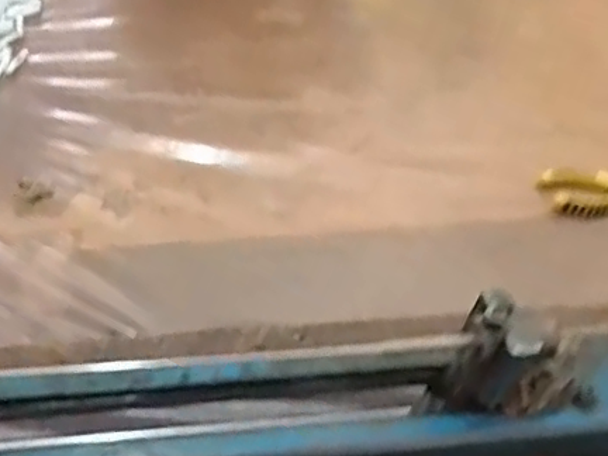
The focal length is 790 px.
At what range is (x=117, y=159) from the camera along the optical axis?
790mm

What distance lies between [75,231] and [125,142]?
14.6cm

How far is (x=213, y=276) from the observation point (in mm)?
673

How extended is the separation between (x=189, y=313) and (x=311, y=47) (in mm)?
470

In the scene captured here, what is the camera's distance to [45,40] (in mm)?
908

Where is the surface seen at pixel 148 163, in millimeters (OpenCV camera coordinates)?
(-160, -64, 792)

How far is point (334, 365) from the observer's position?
1.770 feet

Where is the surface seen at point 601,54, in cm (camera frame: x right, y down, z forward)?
(36.2, -21.2, 107.9)

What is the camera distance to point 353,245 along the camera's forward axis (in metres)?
0.702

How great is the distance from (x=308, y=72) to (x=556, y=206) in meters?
0.330

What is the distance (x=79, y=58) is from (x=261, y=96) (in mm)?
216

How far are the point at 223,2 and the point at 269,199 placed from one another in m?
0.370

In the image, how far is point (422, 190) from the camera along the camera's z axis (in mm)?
869

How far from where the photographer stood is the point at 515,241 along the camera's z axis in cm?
83.1

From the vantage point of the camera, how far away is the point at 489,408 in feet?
1.716

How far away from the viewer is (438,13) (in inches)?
43.11

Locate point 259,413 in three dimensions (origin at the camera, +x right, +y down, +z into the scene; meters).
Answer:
(-0.031, 0.126, 0.525)

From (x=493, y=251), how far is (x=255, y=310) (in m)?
0.274
